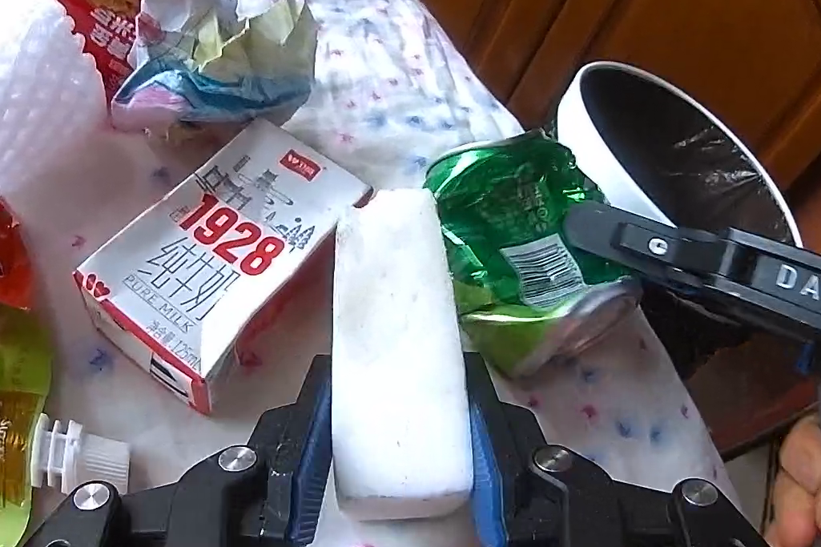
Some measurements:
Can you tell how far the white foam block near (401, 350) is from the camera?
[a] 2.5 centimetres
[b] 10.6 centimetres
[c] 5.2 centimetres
b

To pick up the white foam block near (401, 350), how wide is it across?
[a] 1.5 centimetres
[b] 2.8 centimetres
b

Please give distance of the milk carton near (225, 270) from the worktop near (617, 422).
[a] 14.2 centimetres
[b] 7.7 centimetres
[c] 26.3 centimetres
a

